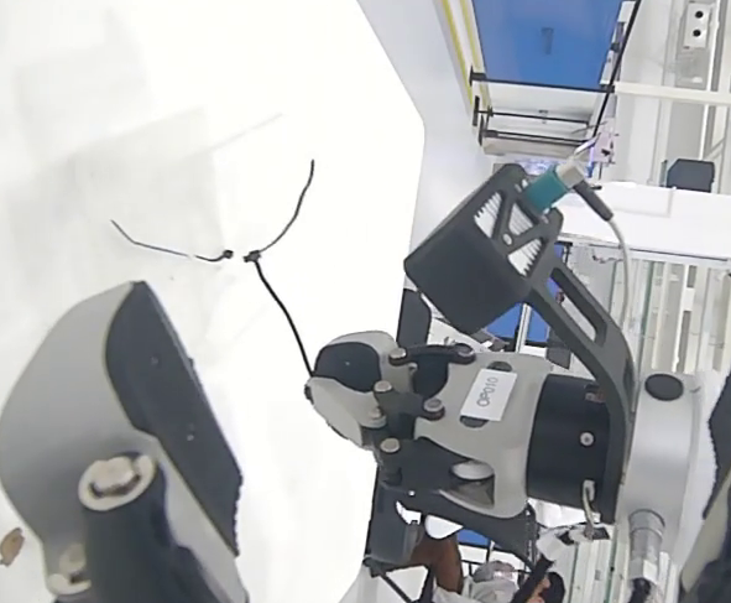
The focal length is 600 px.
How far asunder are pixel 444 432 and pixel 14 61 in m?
0.201

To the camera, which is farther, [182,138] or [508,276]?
[182,138]

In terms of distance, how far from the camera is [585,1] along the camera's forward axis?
10.124ft

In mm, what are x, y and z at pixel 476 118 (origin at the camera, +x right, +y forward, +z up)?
(928, 4875, 1534)

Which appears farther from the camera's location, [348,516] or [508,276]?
[348,516]

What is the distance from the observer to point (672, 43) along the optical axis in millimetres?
4740

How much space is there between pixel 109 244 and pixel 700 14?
18.921ft

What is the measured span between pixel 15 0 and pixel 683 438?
271 mm

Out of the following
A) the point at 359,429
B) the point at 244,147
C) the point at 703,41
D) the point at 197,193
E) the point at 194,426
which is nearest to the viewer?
the point at 194,426

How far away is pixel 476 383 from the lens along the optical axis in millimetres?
265

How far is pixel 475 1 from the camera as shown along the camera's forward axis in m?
3.373

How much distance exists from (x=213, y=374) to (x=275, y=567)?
0.220m

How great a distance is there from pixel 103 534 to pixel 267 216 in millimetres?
332

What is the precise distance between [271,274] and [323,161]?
110mm

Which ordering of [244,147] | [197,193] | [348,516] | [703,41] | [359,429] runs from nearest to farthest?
[359,429] < [197,193] < [244,147] < [348,516] < [703,41]

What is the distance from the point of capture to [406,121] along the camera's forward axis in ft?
2.255

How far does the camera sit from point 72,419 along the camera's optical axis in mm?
91

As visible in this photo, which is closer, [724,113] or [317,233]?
[317,233]

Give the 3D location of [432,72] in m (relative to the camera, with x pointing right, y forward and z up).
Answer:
(0.387, 3.424, 1.335)

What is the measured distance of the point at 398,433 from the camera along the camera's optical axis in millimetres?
260

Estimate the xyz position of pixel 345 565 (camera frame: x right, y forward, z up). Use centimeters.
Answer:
(-2.3, 69.7, -30.9)

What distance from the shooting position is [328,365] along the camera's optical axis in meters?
0.300

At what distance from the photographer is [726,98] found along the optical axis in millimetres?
4571
